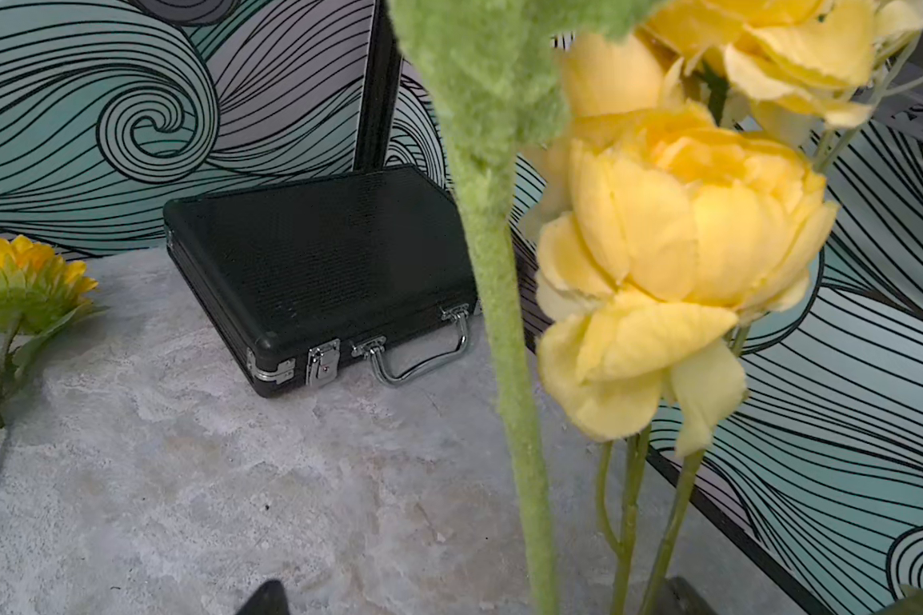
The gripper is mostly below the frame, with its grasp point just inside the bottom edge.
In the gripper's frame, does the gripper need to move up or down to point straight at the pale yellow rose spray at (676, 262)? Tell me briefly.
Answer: Go up.
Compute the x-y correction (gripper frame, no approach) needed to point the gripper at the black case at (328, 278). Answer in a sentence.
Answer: It's 12.6 cm left and 11.4 cm down in the gripper's frame.
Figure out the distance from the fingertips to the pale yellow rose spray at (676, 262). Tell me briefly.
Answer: Around 6.9 cm, I'd say.
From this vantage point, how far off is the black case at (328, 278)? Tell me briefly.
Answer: It's 49.8 cm away.
